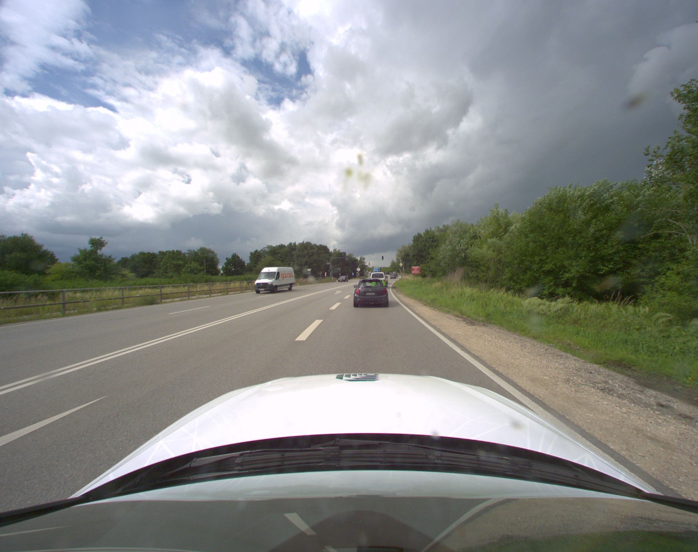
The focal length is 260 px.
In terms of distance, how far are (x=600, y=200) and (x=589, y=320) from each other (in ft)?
31.4

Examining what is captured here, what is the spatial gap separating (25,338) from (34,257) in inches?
2261

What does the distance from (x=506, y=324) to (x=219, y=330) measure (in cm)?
894

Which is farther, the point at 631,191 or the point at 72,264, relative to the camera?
the point at 72,264

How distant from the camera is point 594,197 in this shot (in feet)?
41.5

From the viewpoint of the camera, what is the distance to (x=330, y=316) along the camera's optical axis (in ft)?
33.0

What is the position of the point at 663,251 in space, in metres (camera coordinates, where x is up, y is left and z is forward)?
(0.91, -12.63, 10.64)

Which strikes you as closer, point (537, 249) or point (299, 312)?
point (299, 312)

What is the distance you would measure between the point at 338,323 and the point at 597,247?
12296 millimetres

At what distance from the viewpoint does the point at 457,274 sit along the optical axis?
77.7ft

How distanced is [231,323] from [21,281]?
18.4 m

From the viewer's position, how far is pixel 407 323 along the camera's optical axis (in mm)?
8344

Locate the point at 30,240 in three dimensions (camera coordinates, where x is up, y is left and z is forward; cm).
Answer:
(567, 5536, 4469)

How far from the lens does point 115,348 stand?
581cm

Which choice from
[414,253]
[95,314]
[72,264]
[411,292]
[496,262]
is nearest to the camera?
[95,314]

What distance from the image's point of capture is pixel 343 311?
11435 millimetres

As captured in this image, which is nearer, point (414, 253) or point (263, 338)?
point (263, 338)

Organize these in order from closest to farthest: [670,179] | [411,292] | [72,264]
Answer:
[670,179] → [411,292] → [72,264]

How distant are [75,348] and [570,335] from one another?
1161 centimetres

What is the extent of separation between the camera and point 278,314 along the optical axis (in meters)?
11.0

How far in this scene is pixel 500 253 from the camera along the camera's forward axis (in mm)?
16368

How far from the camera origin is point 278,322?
8919 millimetres

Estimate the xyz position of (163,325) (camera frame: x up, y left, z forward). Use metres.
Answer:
(-1.70, 6.47, 8.86)
